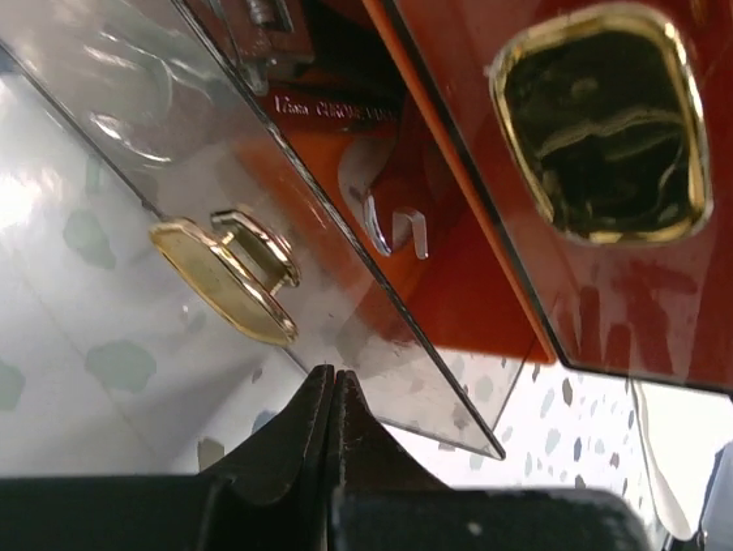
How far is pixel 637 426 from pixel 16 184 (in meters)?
0.454

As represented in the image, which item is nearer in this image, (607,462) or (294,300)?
(294,300)

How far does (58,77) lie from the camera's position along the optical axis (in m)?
0.114

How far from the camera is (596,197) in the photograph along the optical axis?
0.270 ft

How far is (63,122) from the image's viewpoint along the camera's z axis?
0.126 m

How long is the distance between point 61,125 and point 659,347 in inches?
6.06

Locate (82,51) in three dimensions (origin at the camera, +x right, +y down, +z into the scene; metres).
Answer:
(-0.058, -0.046, 0.104)

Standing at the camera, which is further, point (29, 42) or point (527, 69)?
point (29, 42)

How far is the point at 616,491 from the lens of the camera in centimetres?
39.0

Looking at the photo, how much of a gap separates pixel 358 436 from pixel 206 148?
0.065m

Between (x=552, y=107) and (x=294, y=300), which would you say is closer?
(x=552, y=107)

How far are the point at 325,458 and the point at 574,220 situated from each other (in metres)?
0.058

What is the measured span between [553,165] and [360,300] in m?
0.050

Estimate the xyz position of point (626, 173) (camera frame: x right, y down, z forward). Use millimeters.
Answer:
(39, -15, 77)

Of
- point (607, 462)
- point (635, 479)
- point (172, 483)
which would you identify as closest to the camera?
point (172, 483)

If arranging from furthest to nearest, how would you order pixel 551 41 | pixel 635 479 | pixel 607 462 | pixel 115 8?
pixel 635 479, pixel 607 462, pixel 115 8, pixel 551 41

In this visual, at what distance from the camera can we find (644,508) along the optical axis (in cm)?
43.7

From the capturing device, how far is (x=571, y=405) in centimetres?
33.2

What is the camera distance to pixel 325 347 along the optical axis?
0.474 ft

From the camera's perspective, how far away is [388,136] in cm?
19.8

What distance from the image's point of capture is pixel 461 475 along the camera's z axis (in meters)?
0.246

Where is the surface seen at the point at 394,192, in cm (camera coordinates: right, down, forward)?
(1.1, -3.1, 19.5)

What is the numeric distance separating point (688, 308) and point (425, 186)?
11.7 cm
